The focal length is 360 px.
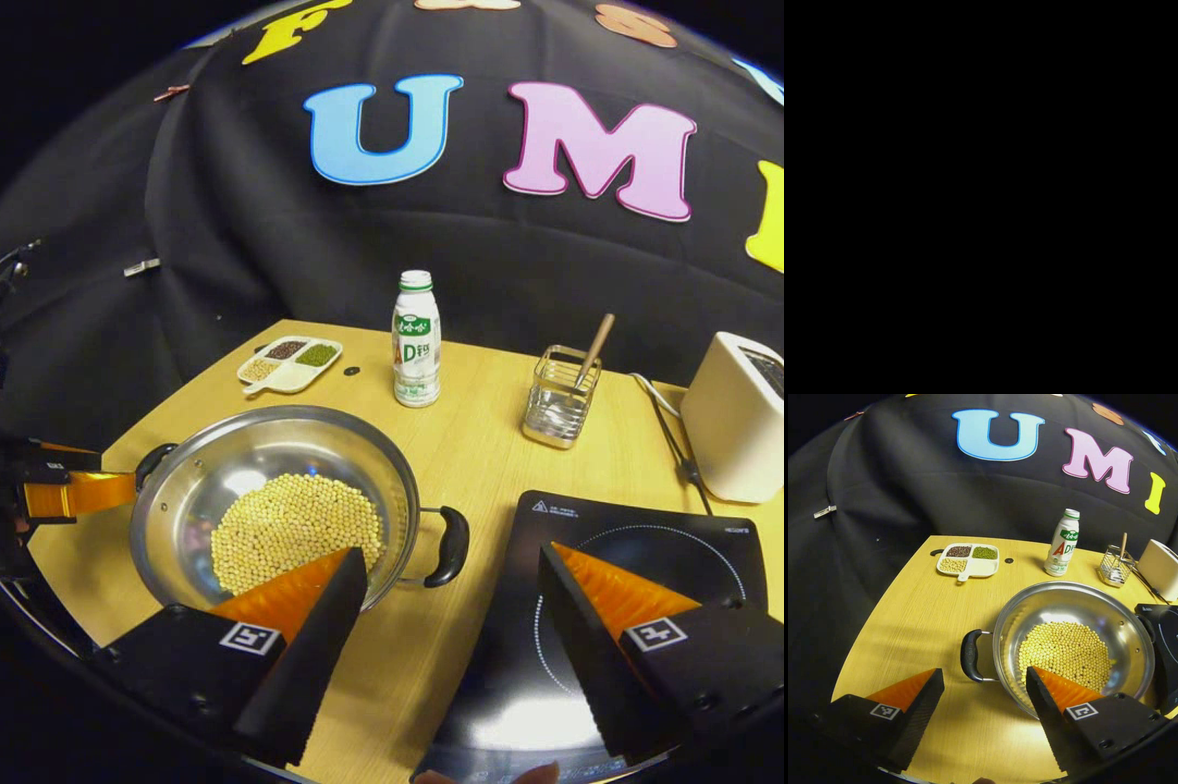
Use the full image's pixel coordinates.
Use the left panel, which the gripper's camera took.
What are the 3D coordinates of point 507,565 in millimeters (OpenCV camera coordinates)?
(83, 151, 226)

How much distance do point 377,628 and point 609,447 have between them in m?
0.38

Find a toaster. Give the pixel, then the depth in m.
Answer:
(749,433), 0.229 m

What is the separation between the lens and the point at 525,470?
38.0 cm

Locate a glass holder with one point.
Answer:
(556, 412)

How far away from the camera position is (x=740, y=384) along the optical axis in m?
0.26

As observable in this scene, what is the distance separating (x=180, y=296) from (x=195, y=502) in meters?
0.69

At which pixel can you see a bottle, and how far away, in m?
[416,354], 0.453 m

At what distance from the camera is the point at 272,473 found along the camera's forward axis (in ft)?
1.20

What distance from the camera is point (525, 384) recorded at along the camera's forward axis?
1.775 ft

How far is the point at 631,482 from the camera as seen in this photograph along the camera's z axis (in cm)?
34.0

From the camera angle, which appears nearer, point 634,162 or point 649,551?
point 649,551

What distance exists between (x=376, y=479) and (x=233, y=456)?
6.43 inches

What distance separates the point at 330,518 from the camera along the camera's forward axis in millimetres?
321

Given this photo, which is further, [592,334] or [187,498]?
[592,334]

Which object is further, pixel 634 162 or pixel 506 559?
pixel 634 162

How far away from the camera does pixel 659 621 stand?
0.177ft

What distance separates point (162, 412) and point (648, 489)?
752mm

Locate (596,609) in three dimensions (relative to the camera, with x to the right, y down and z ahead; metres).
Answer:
(0.060, 0.078, 0.075)

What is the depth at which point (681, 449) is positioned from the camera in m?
0.37
